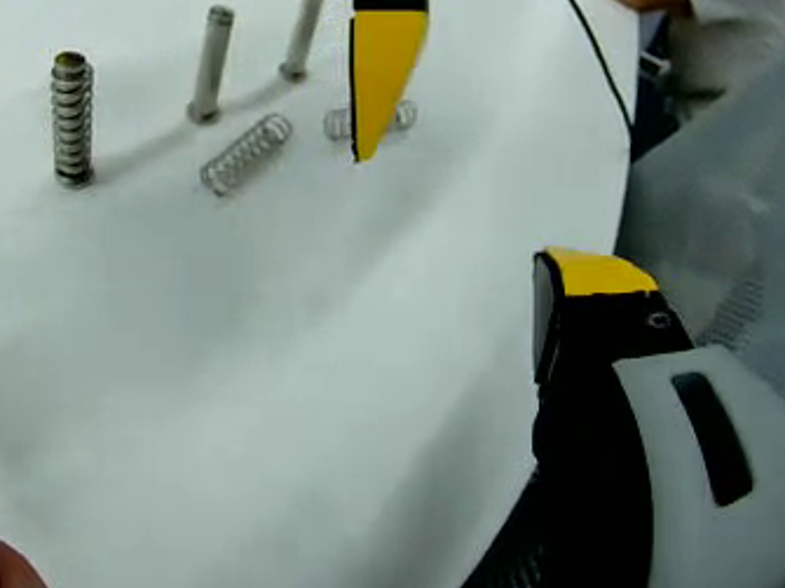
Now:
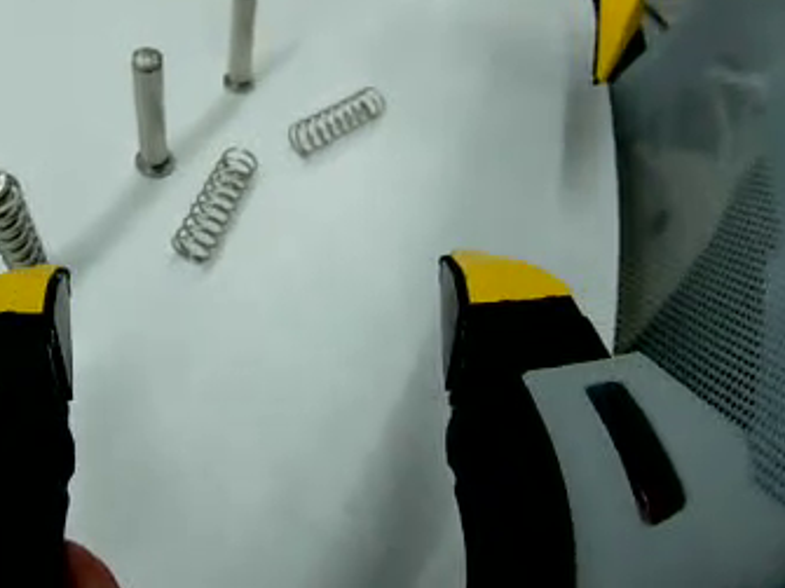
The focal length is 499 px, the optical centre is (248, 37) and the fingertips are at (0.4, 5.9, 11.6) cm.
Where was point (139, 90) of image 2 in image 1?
[208, 42]
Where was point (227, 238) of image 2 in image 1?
[249, 184]
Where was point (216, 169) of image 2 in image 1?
[255, 128]
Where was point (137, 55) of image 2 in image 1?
[212, 12]
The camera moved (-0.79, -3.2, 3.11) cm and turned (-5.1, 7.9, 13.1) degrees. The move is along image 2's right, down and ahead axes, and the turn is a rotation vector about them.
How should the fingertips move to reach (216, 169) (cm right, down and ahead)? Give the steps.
In image 1: (255, 128)
Lens distortion: small
Corrected for the turn = (255, 128) rotated by (5.1, -7.9, -13.1) degrees = (202, 87)
Disparity in y = 87 − 169 = -82 px
Pixels from centre = 87 − 37 = 50 px
Depth = (focal length × move down − pixels from centre × move ahead) ÷ disparity = (499 × (-3.2) − 50 × 3.11) ÷ (-82) = (-1596.8 − 155.5) ÷ (-82) = -1752.3 ÷ (-82) = 21.4 cm
Right of the camera ≈ -1.4 cm
Down from the camera ≈ 5.9 cm
From the fingertips = (right, down, depth) − fingertips = (-1.4, 5.9, 21.4) − (0.4, 5.9, 11.6) = (-1.8, 0.0, 9.8) cm
Would the fingertips close on that exact spot? no
